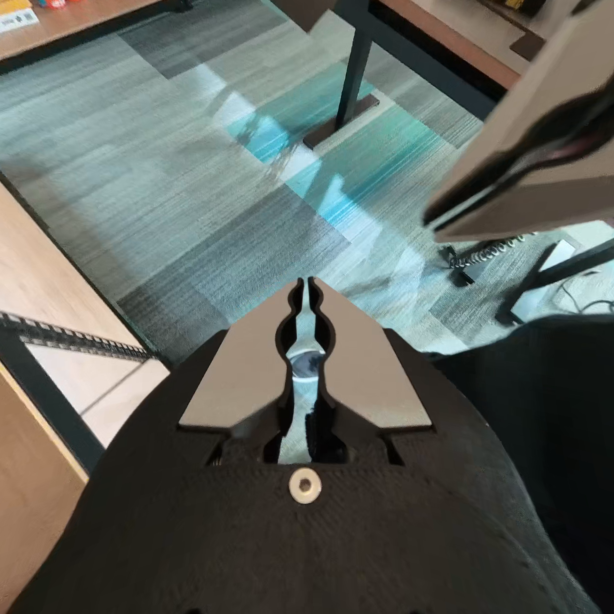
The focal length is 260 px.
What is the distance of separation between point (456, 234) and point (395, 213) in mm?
1341

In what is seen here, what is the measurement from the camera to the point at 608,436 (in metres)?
0.189

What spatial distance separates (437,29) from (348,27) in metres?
1.602

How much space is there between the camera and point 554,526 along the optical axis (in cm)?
20.2

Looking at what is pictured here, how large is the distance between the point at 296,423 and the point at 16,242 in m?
1.230

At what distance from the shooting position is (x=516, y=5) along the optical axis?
65.3cm

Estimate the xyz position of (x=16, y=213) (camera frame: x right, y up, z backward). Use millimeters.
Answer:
(-1113, 357, -986)

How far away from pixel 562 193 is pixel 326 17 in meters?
2.516

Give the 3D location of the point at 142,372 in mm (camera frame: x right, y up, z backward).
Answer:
(-554, -220, -866)

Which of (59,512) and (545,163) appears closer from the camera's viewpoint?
(545,163)

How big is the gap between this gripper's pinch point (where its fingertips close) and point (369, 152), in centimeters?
153.0

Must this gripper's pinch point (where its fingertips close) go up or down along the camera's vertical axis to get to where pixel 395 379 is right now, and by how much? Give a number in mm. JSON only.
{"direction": "down", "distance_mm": 37}

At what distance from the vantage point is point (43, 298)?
0.901m

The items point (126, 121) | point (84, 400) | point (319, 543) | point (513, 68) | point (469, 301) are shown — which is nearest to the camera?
point (319, 543)

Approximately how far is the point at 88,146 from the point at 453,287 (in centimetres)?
185.5

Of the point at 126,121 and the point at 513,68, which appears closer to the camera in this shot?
the point at 513,68

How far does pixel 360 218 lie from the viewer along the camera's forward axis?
4.124 ft

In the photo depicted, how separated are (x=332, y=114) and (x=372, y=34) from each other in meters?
0.733

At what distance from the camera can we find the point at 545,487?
213mm

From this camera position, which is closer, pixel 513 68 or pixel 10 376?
pixel 10 376

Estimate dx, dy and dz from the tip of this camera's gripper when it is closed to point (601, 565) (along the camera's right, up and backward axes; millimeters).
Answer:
(199, -190, -22)

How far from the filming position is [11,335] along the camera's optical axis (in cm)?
38.6

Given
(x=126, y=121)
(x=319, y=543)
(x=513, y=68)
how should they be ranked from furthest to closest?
1. (x=126, y=121)
2. (x=513, y=68)
3. (x=319, y=543)

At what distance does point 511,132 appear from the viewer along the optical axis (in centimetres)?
7.3

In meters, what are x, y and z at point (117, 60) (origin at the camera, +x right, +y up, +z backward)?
(-1.048, 1.362, -1.422)

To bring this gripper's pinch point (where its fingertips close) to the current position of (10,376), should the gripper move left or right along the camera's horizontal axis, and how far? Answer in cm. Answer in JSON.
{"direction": "left", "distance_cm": 38.3}

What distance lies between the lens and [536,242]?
1323 mm
